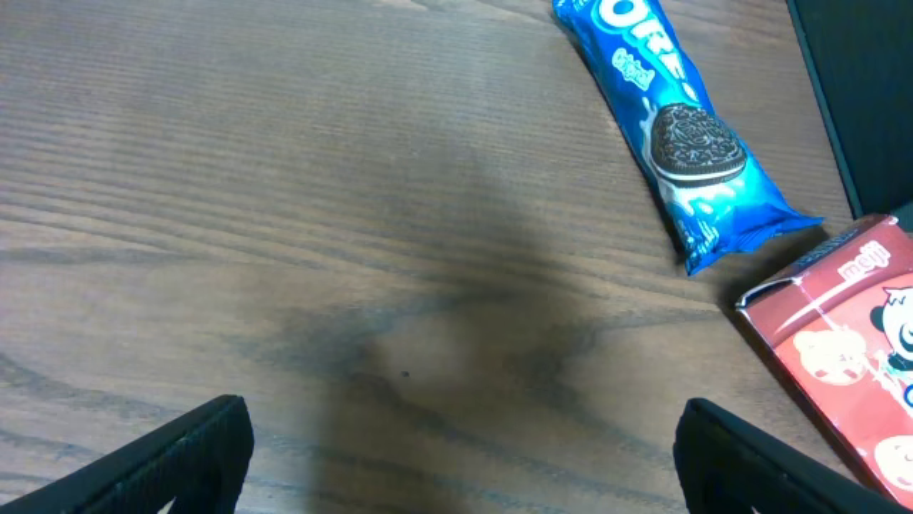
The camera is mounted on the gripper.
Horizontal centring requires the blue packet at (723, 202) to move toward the left.
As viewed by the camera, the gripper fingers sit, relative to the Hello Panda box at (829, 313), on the left.
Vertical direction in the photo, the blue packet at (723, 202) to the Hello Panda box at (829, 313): down.
